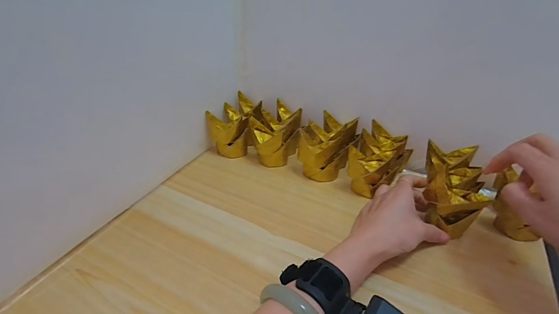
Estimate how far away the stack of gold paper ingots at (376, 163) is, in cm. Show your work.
Endpoints: (387, 131), (356, 194)
Real size ≈ 9.8 cm
Size in the image = √((387 − 356)² + (194 − 131)²) = 70 px
Focal length ≈ 300 px
Distance from the camera = focal length × real size ÷ size in the image = 300 × 9.8 ÷ 70 = 42.0 cm
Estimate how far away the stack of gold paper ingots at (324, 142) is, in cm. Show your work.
Endpoints: (326, 110), (326, 182)
Real size ≈ 10.7 cm
Size in the image = 182 − 110 = 72 px
Distance from the camera = focal length × real size ÷ size in the image = 300 × 10.7 ÷ 72 = 44.6 cm
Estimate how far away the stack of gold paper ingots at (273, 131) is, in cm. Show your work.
Endpoints: (277, 98), (277, 167)
Real size ≈ 11.1 cm
Size in the image = 167 − 98 = 69 px
Distance from the camera = focal length × real size ÷ size in the image = 300 × 11.1 ÷ 69 = 48.3 cm
